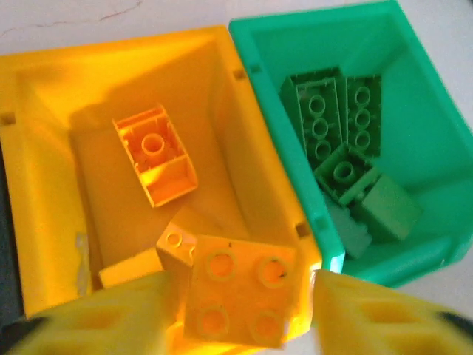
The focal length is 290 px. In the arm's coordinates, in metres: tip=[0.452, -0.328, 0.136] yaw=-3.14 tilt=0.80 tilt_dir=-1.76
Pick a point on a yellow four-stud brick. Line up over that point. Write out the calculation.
Yellow four-stud brick: at (240, 296)
Where the gripper would land: (241, 285)
Offset right in the picture ≈ -0.003 m
Offset up in the picture ≈ -0.002 m
Picture right, in the arm's axes = (cos(yaw), sin(yaw)) = (cos(-3.14), sin(-3.14)) = (-1.000, -0.002)
Picture up, in the arm's axes = (-sin(yaw), cos(yaw)) = (0.002, -1.000)
Move = offset right · picture right + offset up · picture up = -0.003 · (-1.000, -0.002) + (-0.002) · (0.002, -1.000) = (0.003, 0.002) m
Goal = tip + move = (0.452, -0.328) + (0.003, 0.002) = (0.455, -0.326) m
Distance to move = √(0.003² + 0.002²) = 0.004 m
Lined up already (within 0.02 m)? 0.004 < 0.02, so yes
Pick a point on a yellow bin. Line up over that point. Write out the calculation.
Yellow bin: at (44, 185)
Where the gripper would land: (241, 285)
Offset right in the picture ≈ -0.084 m
Offset up in the picture ≈ 0.043 m
Picture right, in the arm's axes = (cos(yaw), sin(yaw)) = (cos(-3.14), sin(-3.14)) = (-1.000, -0.002)
Picture up, in the arm's axes = (-sin(yaw), cos(yaw)) = (0.002, -1.000)
Move = offset right · picture right + offset up · picture up = -0.084 · (-1.000, -0.002) + 0.043 · (0.002, -1.000) = (0.084, -0.043) m
Goal = tip + move = (0.452, -0.328) + (0.084, -0.043) = (0.536, -0.371) m
Distance to move = √(0.084² + (-0.043)²) = 0.094 m
Lined up already (within 0.02 m)? 0.094 ≥ 0.02, so no
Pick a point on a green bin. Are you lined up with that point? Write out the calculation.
Green bin: at (421, 111)
Where the gripper would land: (241, 285)
Offset right in the picture ≈ 0.128 m
Offset up in the picture ≈ 0.104 m
Picture right, in the arm's axes = (cos(yaw), sin(yaw)) = (cos(-3.14), sin(-3.14)) = (-1.000, -0.002)
Picture up, in the arm's axes = (-sin(yaw), cos(yaw)) = (0.002, -1.000)
Move = offset right · picture right + offset up · picture up = 0.128 · (-1.000, -0.002) + 0.104 · (0.002, -1.000) = (-0.128, -0.104) m
Goal = tip + move = (0.452, -0.328) + (-0.128, -0.104) = (0.324, -0.432) m
Distance to move = √((-0.128)² + (-0.104)²) = 0.165 m
Lined up (within 0.02 m)? 0.165 ≥ 0.02, so no
